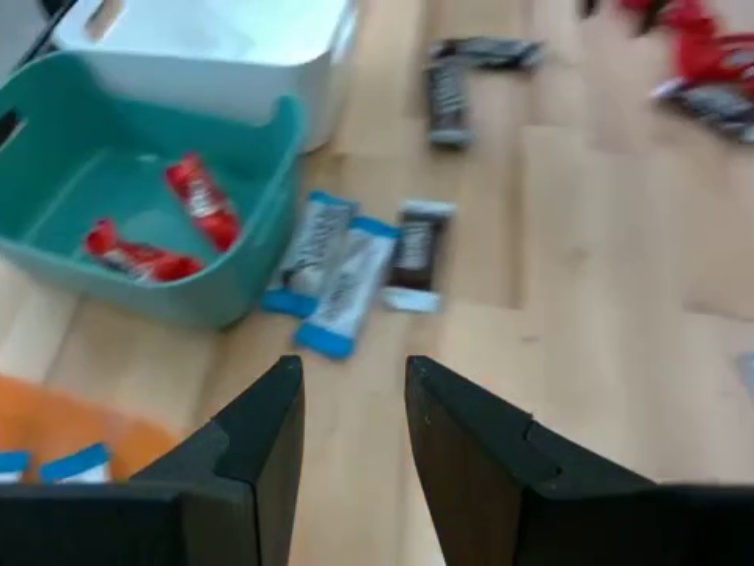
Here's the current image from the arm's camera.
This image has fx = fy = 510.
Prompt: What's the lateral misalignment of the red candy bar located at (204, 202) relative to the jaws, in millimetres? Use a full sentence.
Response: To line the gripper up with the red candy bar located at (204, 202), it needs to move 77 mm left.

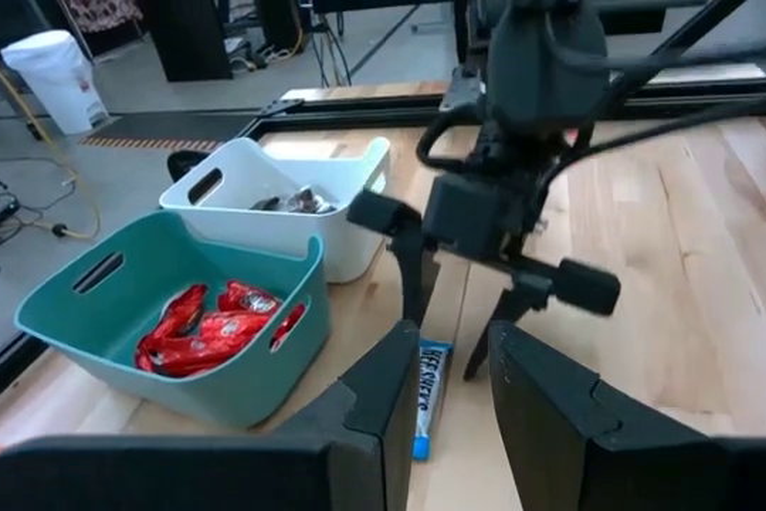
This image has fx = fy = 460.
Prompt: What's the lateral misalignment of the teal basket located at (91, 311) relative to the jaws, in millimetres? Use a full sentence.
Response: To line the gripper up with the teal basket located at (91, 311), it needs to move 272 mm left.

